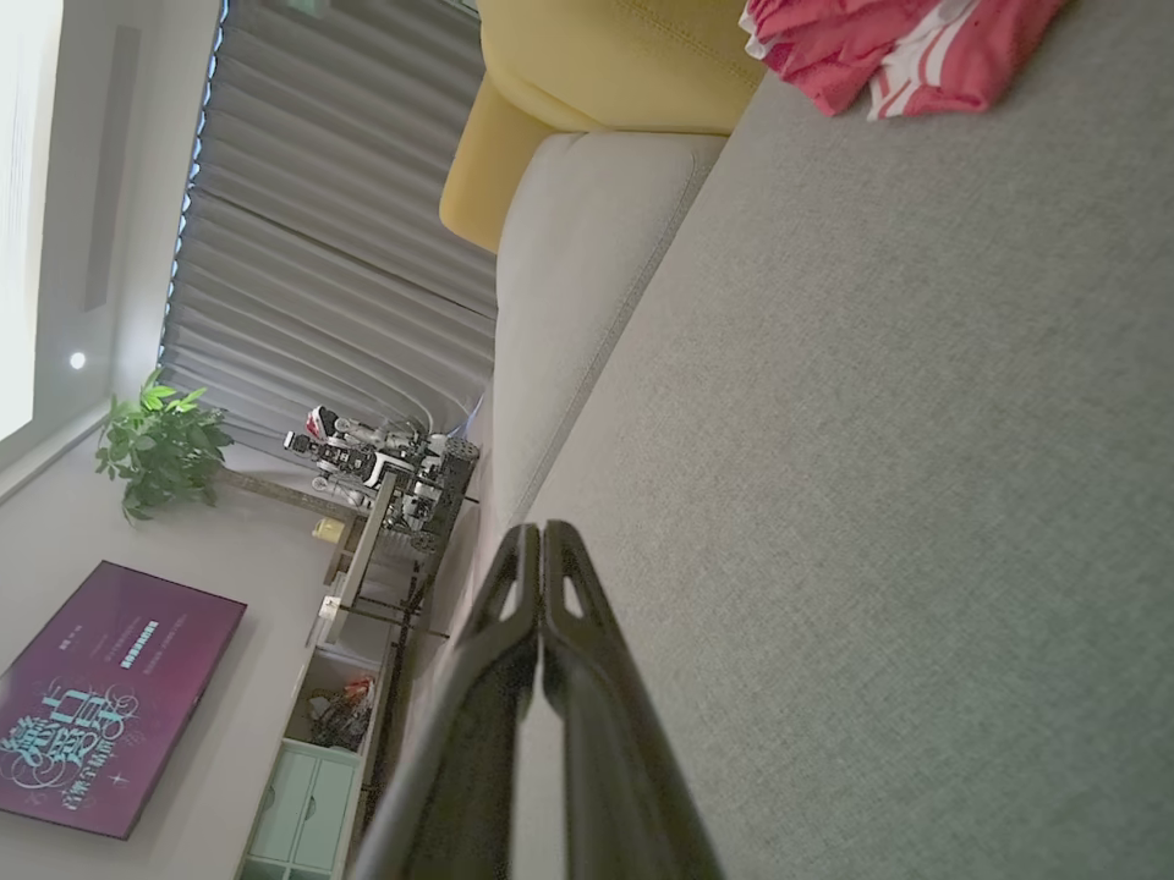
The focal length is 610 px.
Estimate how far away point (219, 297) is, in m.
3.727
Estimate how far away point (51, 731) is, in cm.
219.3
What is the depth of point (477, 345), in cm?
392.0
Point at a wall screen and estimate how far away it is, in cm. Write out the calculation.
Position in the image: (81, 698)
Edges: (18, 814), (143, 573)
Size in the image = sqrt((143 - 18)**2 + (814 - 573)**2) = 271 px
Physical size ~ 108.5 cm
Depth = focal length * physical size / size in the image = 610 * 108.5 / 271 = 244.2 cm
